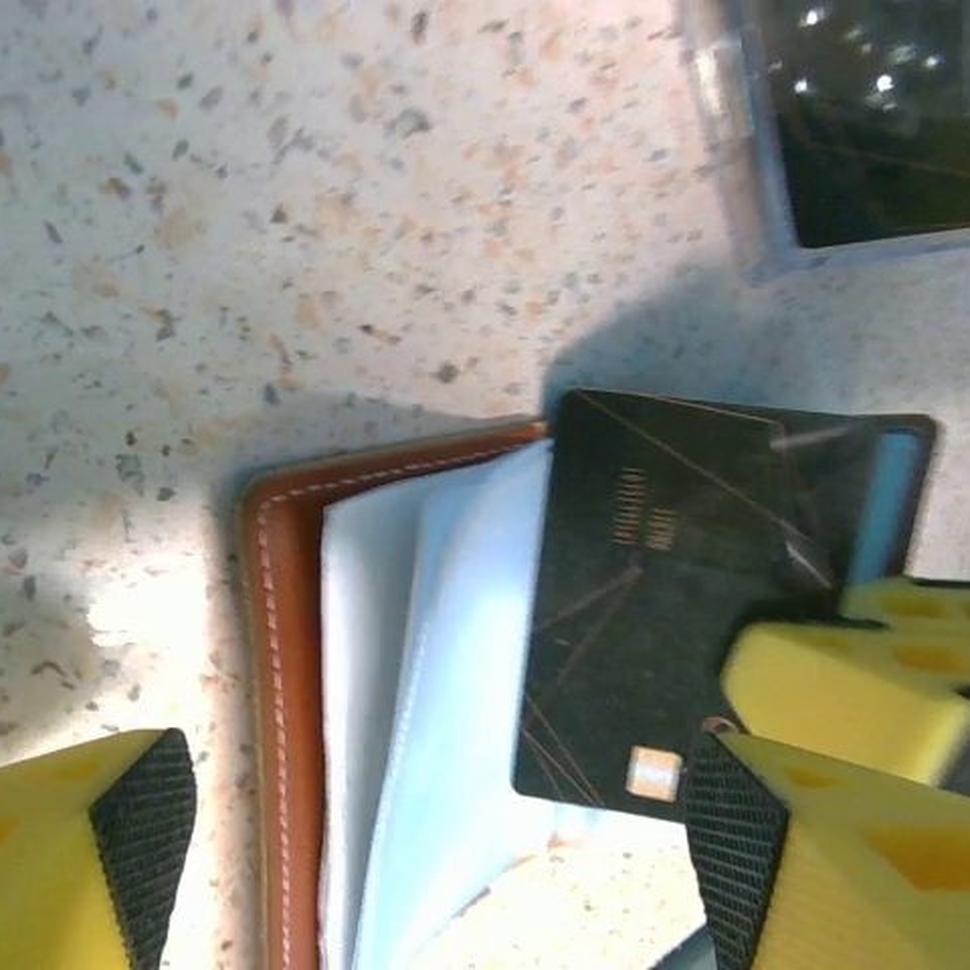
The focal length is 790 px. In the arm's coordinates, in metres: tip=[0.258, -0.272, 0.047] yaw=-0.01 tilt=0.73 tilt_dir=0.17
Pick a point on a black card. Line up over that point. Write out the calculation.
Black card: pixel (696, 514)
Going straight down, the gripper lands at: (313, 672)
Error right in the image ≈ 0.069 m
Error up in the image ≈ 0.012 m
Image right, in the arm's axes = (cos(yaw), sin(yaw)) = (cos(-0.01), sin(-0.01)) = (1.000, -0.010)
Image up, in the arm's axes = (-sin(yaw), cos(yaw)) = (0.010, 1.000)
Move = error right × image right + error up × image up = 0.069 × (1.000, -0.010) + 0.012 × (0.010, 1.000) = (0.069, 0.011) m
Goal = tip + move = (0.258, -0.272) + (0.069, 0.011) = (0.327, -0.261) m
Distance to move = √(0.069² + 0.011²) = 0.070 m
Lined up to begin with (within 0.02 m)? 0.070 ≥ 0.02, so no
